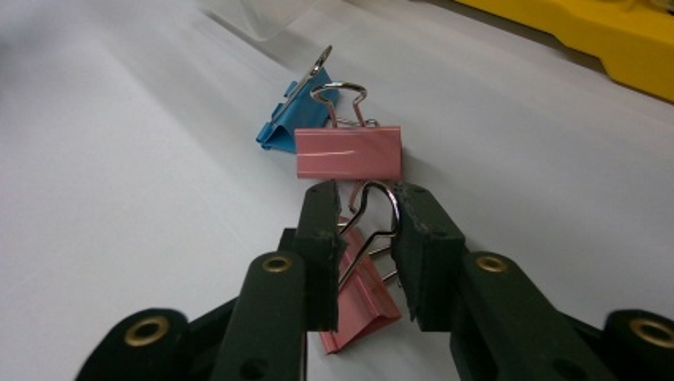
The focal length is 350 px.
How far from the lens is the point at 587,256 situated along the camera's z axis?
11.7cm

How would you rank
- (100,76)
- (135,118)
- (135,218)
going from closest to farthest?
(135,218) → (135,118) → (100,76)

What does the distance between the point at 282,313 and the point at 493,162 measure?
4.65 inches

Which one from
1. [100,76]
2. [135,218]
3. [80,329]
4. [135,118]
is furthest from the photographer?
[100,76]

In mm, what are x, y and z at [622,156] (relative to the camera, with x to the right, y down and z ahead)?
(112, -13, 134)

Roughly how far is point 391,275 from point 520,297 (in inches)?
2.27

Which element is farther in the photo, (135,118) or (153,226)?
(135,118)

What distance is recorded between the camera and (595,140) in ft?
0.459

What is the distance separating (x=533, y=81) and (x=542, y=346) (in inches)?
5.89

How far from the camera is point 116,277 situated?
0.485 feet

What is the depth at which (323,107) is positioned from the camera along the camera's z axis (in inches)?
6.60

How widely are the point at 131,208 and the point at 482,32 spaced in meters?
0.205

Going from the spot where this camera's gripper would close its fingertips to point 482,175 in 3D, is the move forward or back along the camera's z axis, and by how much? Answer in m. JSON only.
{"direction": "forward", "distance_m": 0.028}

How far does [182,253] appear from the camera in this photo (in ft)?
0.486

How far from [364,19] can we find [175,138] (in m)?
0.134

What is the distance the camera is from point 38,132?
216mm

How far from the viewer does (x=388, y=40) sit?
0.655 ft

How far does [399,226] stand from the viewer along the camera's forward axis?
9.0 centimetres

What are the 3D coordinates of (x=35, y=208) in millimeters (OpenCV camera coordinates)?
(-158, 10, 180)

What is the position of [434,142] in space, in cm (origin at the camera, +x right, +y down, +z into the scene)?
(4.4, -2.1, 15.4)

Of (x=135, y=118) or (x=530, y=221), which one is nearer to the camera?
(x=530, y=221)

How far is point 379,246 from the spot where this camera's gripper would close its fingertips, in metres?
0.014

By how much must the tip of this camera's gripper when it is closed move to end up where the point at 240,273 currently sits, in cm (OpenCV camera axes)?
(-4.7, 2.7, 2.5)

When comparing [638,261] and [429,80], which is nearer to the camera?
[638,261]

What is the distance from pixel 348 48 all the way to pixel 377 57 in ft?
0.067

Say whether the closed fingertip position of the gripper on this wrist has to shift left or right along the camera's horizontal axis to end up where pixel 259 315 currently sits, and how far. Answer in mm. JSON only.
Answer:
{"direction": "left", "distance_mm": 21}

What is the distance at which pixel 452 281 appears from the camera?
0.075 meters
